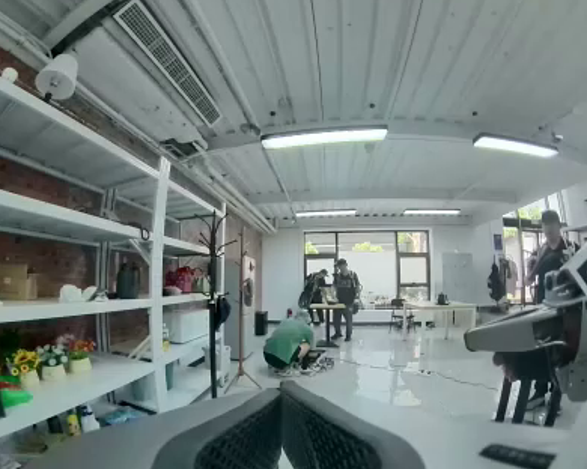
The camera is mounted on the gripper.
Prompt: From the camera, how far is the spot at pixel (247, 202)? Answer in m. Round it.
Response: About 3.8 metres.

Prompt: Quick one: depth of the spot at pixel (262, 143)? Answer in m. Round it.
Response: About 2.2 metres.

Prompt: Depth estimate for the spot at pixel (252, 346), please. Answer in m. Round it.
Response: About 3.3 metres.

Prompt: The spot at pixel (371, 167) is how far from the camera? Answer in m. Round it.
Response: About 3.5 metres.

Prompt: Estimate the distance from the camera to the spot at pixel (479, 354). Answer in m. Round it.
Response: About 2.7 metres.

